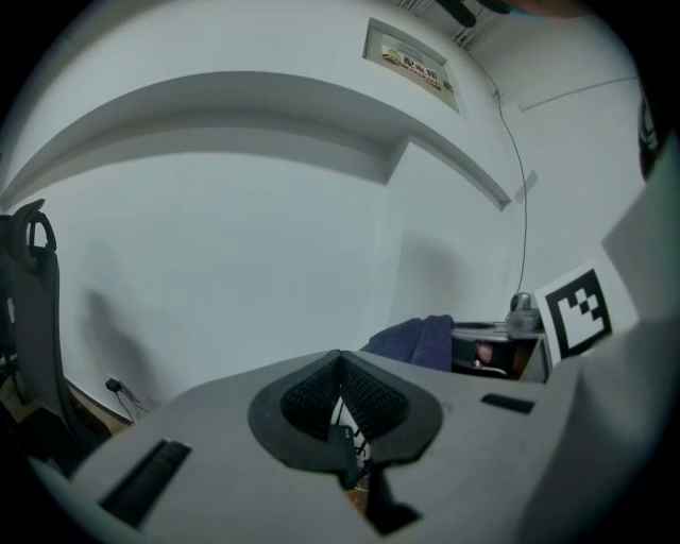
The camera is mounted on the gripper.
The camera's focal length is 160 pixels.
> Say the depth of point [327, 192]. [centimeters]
44.2
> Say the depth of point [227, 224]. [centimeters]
37.5
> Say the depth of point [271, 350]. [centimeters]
46.0
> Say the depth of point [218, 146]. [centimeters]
32.4
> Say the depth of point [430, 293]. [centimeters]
46.9
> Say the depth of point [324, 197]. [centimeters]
44.2
